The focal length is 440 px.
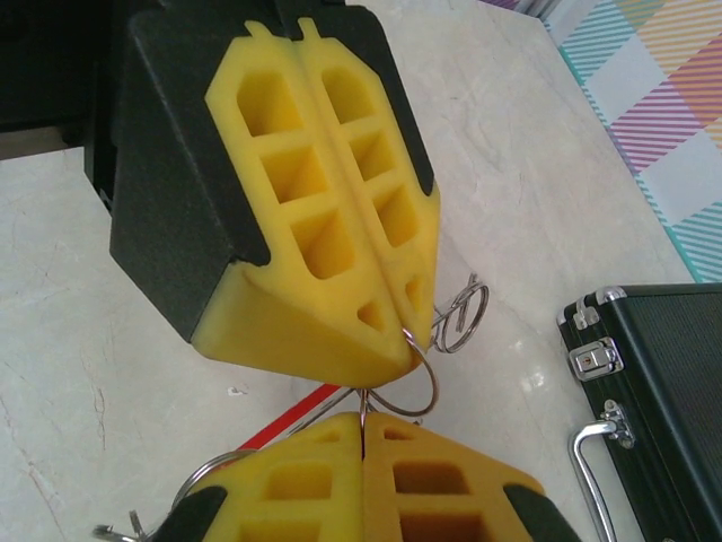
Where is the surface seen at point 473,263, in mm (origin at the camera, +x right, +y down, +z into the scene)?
(104, -8, 394)

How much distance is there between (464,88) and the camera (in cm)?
52.1

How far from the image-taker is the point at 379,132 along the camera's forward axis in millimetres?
84

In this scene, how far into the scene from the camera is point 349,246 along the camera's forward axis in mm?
76

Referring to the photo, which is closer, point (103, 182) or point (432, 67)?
point (103, 182)

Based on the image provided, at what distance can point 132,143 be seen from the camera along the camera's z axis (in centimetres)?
6.9

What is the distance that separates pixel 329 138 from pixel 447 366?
0.284 meters

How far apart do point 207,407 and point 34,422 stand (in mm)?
84

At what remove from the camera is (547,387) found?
0.361 metres

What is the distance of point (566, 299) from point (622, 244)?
0.141m

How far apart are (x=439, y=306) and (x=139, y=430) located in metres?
0.227

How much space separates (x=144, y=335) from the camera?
0.261 m

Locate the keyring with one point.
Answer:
(433, 379)

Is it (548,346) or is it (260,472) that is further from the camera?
(548,346)

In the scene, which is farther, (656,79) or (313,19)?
(656,79)

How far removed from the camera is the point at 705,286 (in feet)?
1.312

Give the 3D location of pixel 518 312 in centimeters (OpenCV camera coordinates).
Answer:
(14.2, 3.5, 38.7)

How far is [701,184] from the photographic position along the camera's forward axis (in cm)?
54.7
